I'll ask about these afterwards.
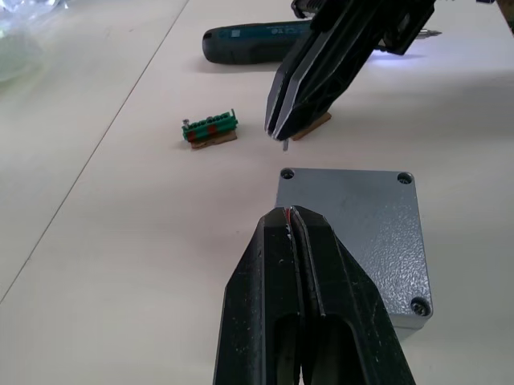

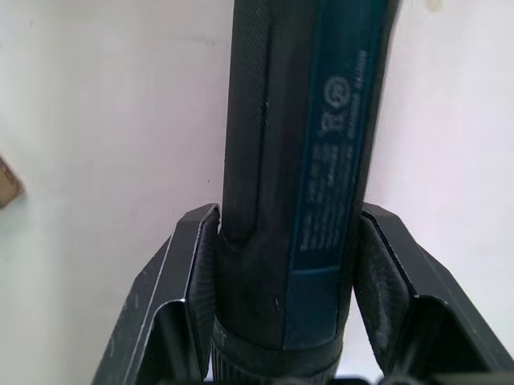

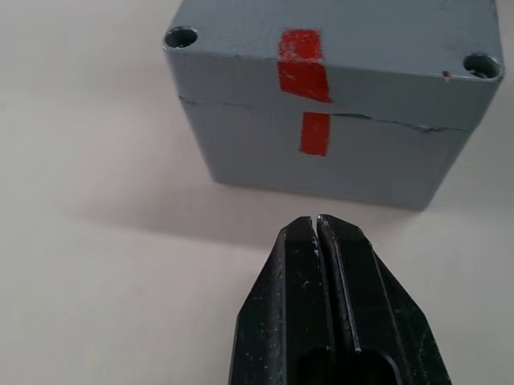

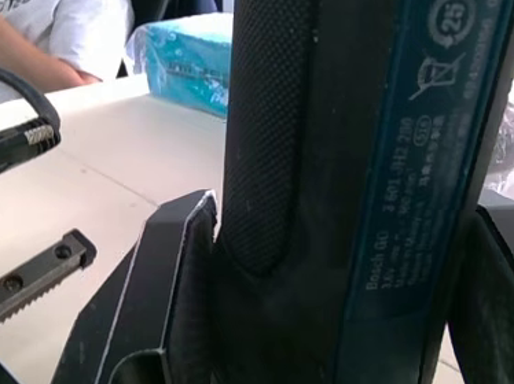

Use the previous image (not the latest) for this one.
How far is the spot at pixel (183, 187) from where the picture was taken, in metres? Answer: 0.140
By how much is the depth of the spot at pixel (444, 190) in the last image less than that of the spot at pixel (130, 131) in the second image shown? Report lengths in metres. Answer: 0.030
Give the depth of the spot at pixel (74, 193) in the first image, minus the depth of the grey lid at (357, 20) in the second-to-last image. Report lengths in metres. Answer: 0.177
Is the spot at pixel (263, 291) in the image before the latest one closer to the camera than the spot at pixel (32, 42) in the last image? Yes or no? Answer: yes
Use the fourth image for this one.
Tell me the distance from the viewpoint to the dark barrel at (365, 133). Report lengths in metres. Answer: 0.060
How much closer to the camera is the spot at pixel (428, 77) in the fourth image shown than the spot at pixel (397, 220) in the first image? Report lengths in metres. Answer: 0.098
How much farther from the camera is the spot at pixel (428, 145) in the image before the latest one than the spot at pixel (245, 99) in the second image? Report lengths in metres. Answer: 0.031
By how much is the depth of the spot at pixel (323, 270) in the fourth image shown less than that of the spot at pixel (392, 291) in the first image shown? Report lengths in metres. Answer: 0.068
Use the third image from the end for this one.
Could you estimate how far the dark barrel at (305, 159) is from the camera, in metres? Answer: 0.064
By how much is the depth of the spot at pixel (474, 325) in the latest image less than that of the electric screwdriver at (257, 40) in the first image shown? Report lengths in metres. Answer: 0.240
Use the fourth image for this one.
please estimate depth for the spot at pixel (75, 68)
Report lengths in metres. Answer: 0.942
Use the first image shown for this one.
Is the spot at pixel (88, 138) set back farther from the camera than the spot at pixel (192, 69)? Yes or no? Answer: no
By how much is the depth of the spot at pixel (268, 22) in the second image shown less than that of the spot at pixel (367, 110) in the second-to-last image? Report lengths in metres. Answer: 0.031
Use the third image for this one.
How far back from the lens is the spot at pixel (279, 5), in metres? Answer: 0.098
